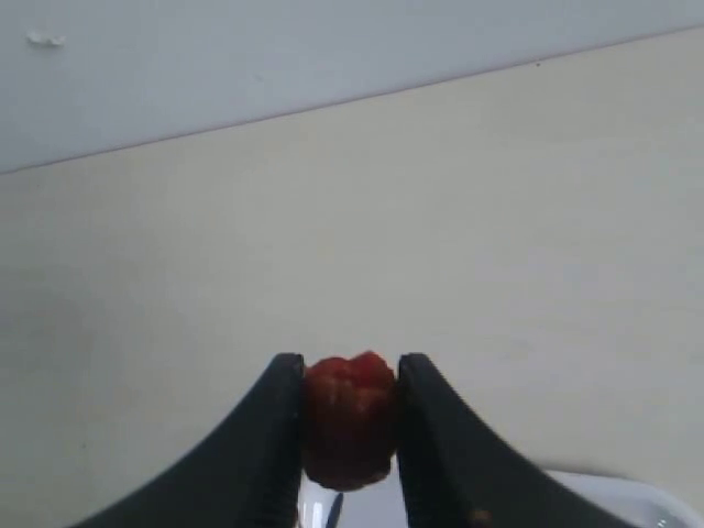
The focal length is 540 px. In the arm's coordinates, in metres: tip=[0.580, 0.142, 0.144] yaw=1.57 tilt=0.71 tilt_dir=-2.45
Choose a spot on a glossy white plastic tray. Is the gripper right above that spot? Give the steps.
Glossy white plastic tray: at (644, 505)
Where the gripper would land: (347, 386)
Gap right in the image ~ 0.055 m
Gap up in the image ~ -0.057 m
Image right, in the arm's axes = (cos(yaw), sin(yaw)) = (cos(1.57), sin(1.57)) = (0.001, 1.000)
Image up, in the arm's axes = (-sin(yaw), cos(yaw)) = (-1.000, 0.001)
Move = gap right * image right + gap up * image up = 0.055 * (0.001, 1.000) + (-0.057) * (-1.000, 0.001) = (0.057, 0.055) m
New position = tip + move = (0.580, 0.142) + (0.057, 0.055) = (0.637, 0.197) m
Length of the move = sqrt(0.057**2 + 0.055**2) = 0.079 m
Lined up (within 0.02 m)? 0.079 >= 0.02, so no
